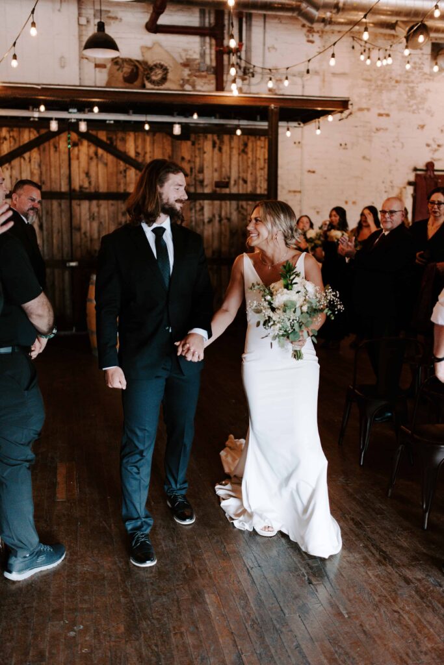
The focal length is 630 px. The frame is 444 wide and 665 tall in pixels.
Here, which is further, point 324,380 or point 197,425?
point 324,380

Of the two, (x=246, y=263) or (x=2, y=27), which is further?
(x=2, y=27)

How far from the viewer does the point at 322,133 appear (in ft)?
33.1

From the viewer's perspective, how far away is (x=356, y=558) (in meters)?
3.02

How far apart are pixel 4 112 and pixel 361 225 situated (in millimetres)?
5208

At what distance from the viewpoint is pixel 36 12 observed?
28.5ft

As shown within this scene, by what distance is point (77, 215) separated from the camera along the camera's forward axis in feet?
30.1

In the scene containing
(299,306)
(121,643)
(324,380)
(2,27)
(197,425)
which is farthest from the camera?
(2,27)

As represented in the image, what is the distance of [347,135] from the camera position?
10188 mm

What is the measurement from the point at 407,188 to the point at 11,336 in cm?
926

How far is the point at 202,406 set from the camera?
558 cm

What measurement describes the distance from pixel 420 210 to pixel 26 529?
9.35 meters

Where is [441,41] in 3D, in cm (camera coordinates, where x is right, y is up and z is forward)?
(361, 478, 1029)

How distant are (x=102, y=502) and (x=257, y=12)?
7244 millimetres

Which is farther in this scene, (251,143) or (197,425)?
(251,143)

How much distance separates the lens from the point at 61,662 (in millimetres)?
2262

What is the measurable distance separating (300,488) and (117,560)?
3.12 feet

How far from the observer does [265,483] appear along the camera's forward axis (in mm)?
3277

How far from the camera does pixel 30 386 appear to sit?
8.89ft

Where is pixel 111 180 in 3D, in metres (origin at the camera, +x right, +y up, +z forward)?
(-1.63, 2.23, 9.20)

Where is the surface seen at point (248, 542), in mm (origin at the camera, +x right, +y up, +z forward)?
(132, -1067, 3176)

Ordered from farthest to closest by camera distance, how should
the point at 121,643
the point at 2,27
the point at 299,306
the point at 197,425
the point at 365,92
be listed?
the point at 365,92 → the point at 2,27 → the point at 197,425 → the point at 299,306 → the point at 121,643

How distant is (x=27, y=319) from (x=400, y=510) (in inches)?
91.3
